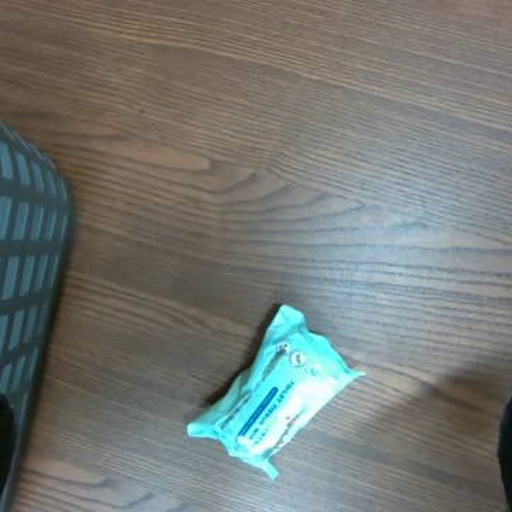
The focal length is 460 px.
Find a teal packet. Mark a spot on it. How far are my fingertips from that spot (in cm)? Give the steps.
Where the fingertips would meet: pixel (247, 420), depth: about 9.5 cm
Teal packet: pixel (297, 374), depth: about 35.6 cm
Forward = object depth - fingertip depth = 35.6 - 9.5 = 26.1 cm
Right of the fingertips: about 3.7 cm
Down from the fingertips: about 5.7 cm
Distance = sqrt(forward^2 + right^2 + down^2) = sqrt(26.1^2 + 3.7^2 + 5.7^2) = 27.0 cm
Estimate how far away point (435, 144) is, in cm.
38.4
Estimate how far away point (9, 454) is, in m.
0.09
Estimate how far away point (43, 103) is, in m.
0.40
